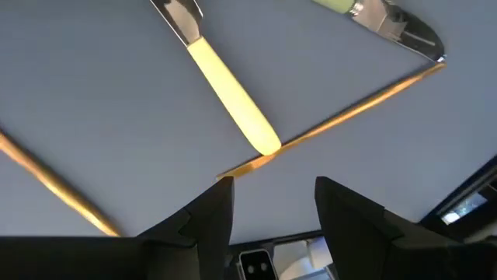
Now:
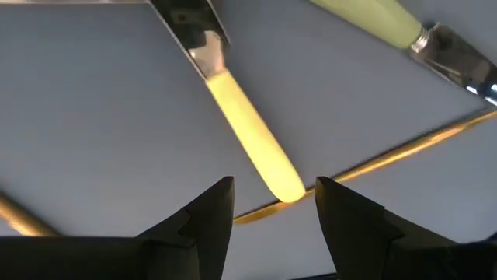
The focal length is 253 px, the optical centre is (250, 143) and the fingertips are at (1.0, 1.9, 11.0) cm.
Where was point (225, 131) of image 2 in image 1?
[207, 90]
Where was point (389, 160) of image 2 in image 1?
[352, 113]
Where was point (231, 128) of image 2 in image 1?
[212, 89]
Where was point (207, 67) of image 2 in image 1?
[187, 35]
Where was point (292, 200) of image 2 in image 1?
[272, 152]
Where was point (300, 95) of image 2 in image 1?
[267, 57]
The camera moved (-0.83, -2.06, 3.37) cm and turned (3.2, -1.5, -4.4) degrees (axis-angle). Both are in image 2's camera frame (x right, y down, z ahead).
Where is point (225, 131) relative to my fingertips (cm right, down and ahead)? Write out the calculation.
Same point in image 1: (207, 90)
Lens distortion: small
Corrected for the turn = (207, 90) rotated by (-3.2, 1.5, 4.4) degrees = (218, 102)
Shift in y = 102 - 131 = -29 px
Pixels from centre = 102 - 143 = -41 px
Depth = (focal length * move down - pixels from centre * move ahead) / shift = (253 * (-2.06) - (-41) * 3.37) / (-29) = (-521.18 - (-138.17)) / (-29) = -383.01 / (-29) = 13.2 cm
Right of the camera = (x - centre x) * depth / focal length = (225 - 250) * 13.2 / 253 = -1.3 cm
Down from the camera = (y - centre y) * depth / focal length = (131 - 143) * 13.2 / 253 = -0.6 cm
From the fingertips = (right, down, depth) - fingertips = (-1.3, -0.6, 13.2) - (1.0, 1.9, 11.0) = (-2.3, -2.5, 2.2) cm
Would the fingertips close on that exact spot? no
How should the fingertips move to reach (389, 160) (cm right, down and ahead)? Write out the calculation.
Same point in image 1: (352, 113)
Lens distortion: small
Corrected for the turn = (352, 113) rotated by (-3.2, 1.5, 4.4) degrees = (361, 135)
Shift in x = 361 - 389 = -28 px
Pixels from centre = 361 - 250 = 111 px
Depth = (focal length * move right - pixels from centre * move ahead) / shift = (253 * (-0.83) - 111 * 3.37) / (-28) = (-209.99 - 374.07) / (-28) = -584.06 / (-28) = 20.9 cm
Right of the camera ~ 11.6 cm
Down from the camera ~ 1.5 cm
From the fingertips = (right, down, depth) - fingertips = (11.6, 1.5, 20.9) - (1.0, 1.9, 11.0) = (10.6, -0.4, 9.9) cm
Would the fingertips close on that exact spot? no
